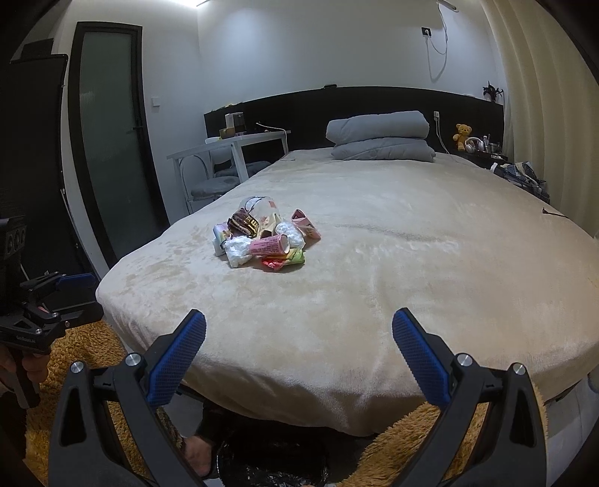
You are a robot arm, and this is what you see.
- Tell me if pixel (373, 113) is nearer to the camera than 410 centimeters. True or false?
= True.
- What's the camera's distance to pixel (434, 290) in centimetres? Digits only.
= 28.3
- From where the camera sits, does pixel (453, 365) lie nearer than pixel (413, 173)? True or false?
= True.
